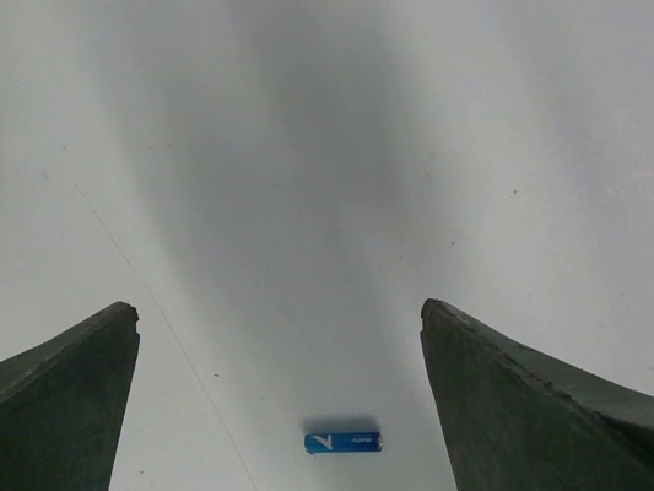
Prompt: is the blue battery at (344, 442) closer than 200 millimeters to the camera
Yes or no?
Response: no

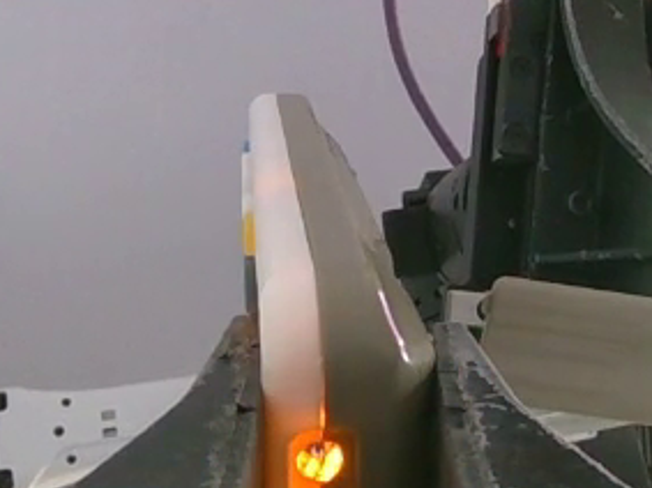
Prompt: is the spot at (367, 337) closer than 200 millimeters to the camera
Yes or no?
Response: yes

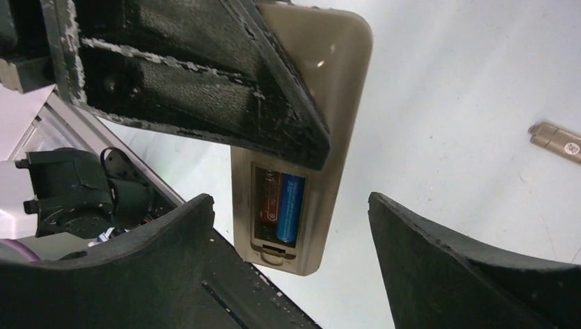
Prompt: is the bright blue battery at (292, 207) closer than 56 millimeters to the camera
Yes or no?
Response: no

